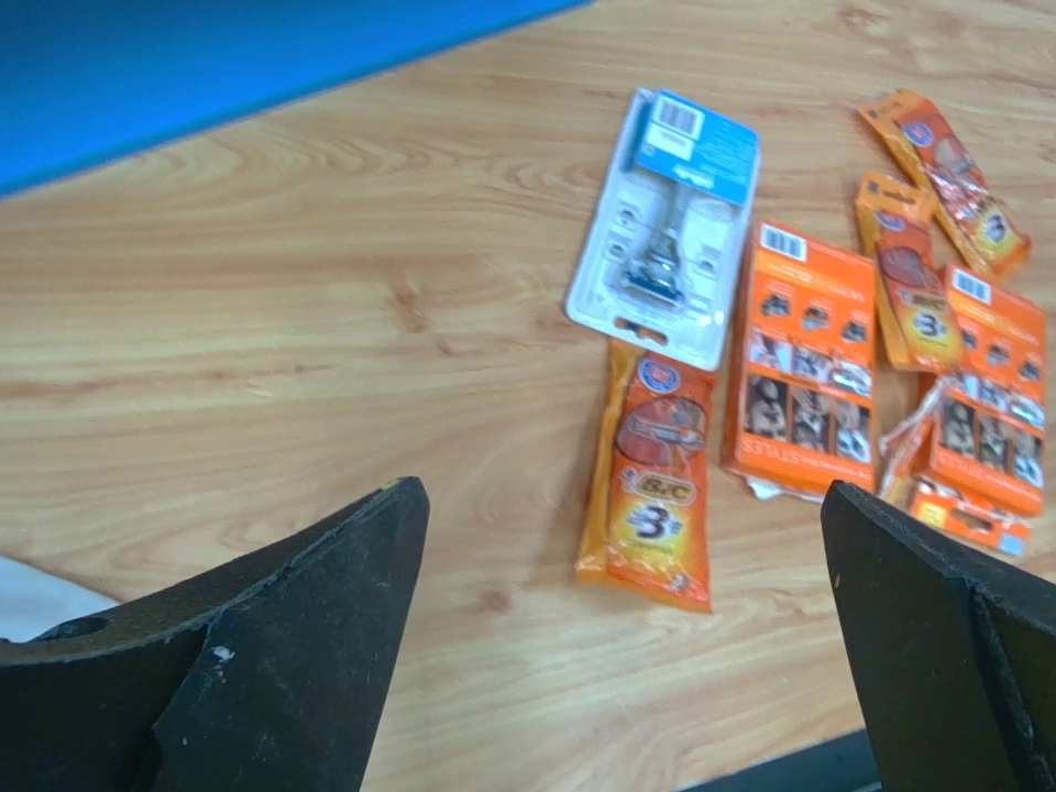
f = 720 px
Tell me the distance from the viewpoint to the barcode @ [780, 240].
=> It's roughly 0.487 meters from the lens.
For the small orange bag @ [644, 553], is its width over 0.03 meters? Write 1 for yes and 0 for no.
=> 1
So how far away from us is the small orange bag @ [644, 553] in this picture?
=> 0.382 meters.
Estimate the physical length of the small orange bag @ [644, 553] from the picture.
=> close to 0.140 meters
